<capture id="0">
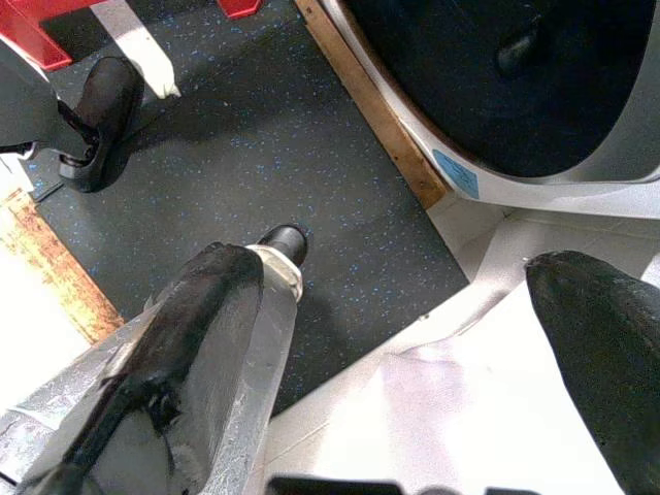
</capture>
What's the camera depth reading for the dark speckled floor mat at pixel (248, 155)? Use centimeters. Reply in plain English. The dark speckled floor mat at pixel (248, 155) sits 61.8 centimetres from the camera.
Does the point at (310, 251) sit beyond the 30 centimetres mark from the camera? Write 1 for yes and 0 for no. 1
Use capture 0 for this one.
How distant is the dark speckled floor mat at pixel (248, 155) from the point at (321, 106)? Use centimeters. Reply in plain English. The segment joining the point at (321, 106) and the dark speckled floor mat at pixel (248, 155) has a length of 12.9 centimetres.
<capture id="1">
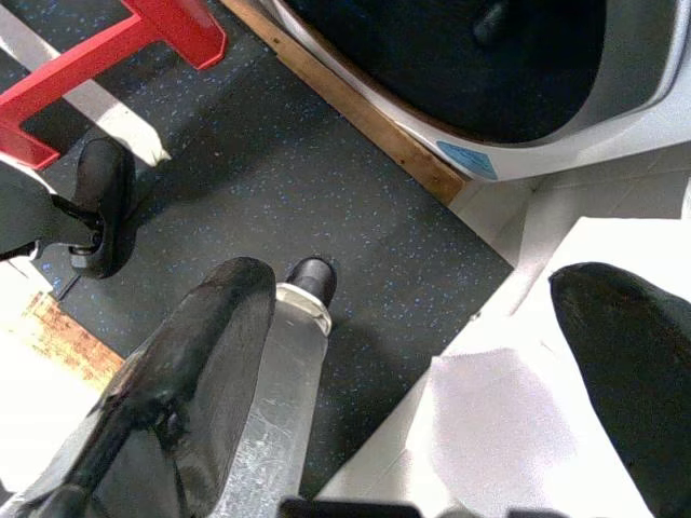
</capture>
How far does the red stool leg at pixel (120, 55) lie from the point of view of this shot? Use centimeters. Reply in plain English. The depth of the red stool leg at pixel (120, 55) is 51.5 centimetres.
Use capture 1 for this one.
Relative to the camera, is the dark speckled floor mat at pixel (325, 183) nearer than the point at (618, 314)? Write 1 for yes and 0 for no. 0
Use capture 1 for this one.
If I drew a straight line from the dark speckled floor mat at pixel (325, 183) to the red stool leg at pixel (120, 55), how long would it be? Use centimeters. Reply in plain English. The actual distance between the dark speckled floor mat at pixel (325, 183) and the red stool leg at pixel (120, 55) is close to 29.6 centimetres.
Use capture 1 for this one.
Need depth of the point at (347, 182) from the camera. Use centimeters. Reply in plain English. From where the picture was taken, the point at (347, 182) is about 63.0 centimetres away.
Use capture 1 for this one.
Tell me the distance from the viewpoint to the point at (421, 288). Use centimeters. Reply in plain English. The estimated depth of the point at (421, 288) from the camera is 64.9 centimetres.
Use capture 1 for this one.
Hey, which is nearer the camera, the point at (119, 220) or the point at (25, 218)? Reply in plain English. Out of the point at (119, 220) and the point at (25, 218), closest to the camera is the point at (25, 218).
